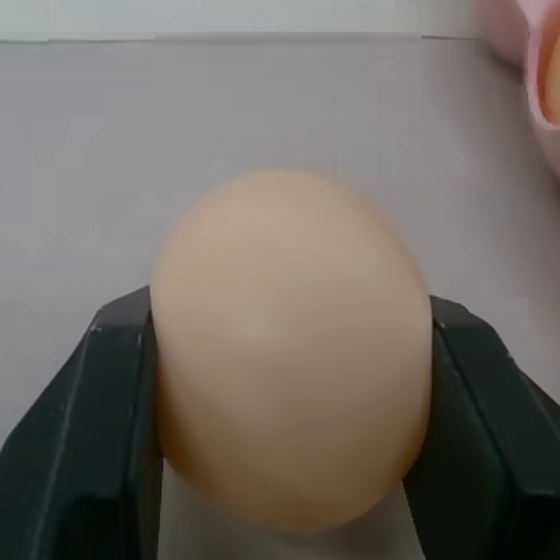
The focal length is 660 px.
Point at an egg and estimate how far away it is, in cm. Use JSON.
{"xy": [287, 292], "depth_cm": 7.5}
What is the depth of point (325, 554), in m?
0.085
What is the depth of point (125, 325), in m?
0.082
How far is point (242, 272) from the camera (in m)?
0.077
